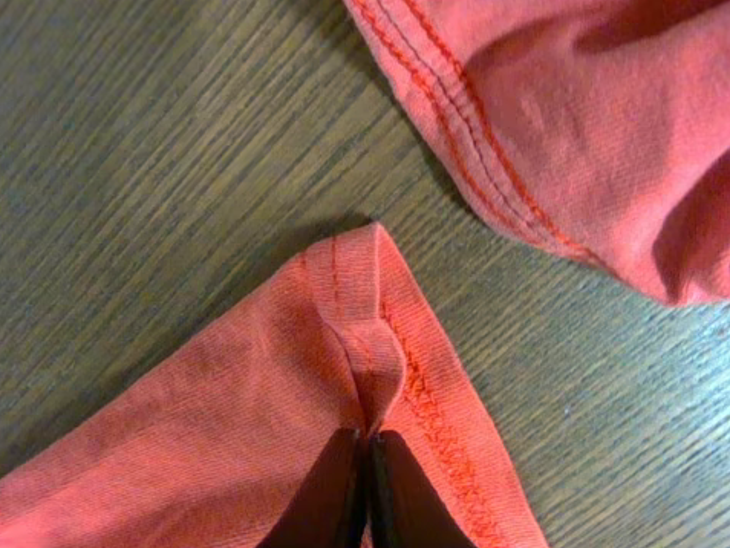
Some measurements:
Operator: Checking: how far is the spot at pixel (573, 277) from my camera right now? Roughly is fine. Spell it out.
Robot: ninety-six millimetres
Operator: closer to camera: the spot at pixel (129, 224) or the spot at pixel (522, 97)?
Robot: the spot at pixel (522, 97)
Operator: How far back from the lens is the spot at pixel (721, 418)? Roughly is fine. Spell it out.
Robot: ninety-six millimetres
